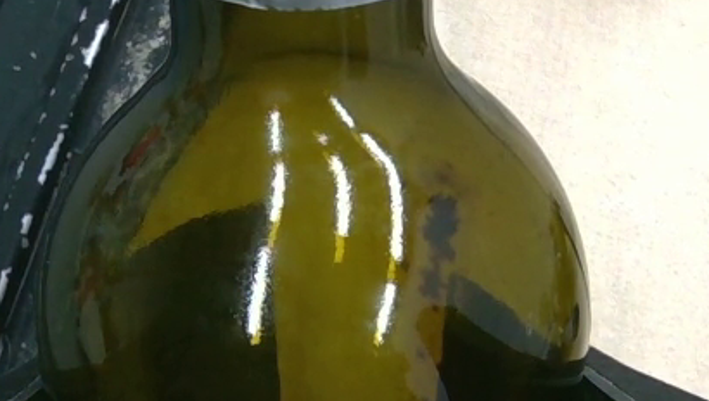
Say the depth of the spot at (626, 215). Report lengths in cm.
27.4 centimetres
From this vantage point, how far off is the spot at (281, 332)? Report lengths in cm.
7.4 centimetres
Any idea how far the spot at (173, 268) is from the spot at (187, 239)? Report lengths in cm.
0.3 centimetres
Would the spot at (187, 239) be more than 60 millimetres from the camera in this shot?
yes
